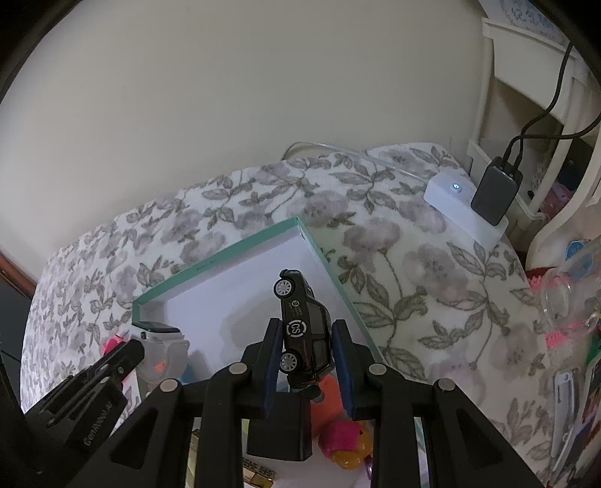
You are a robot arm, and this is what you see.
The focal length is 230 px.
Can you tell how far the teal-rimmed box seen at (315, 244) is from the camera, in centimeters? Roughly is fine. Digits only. 22
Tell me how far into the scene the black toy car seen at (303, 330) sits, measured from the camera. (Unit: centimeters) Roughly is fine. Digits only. 12
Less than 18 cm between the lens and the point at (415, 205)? no
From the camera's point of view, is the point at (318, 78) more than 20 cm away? yes
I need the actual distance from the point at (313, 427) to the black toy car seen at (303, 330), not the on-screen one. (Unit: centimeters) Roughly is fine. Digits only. 9
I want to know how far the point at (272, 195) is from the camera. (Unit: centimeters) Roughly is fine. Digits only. 31
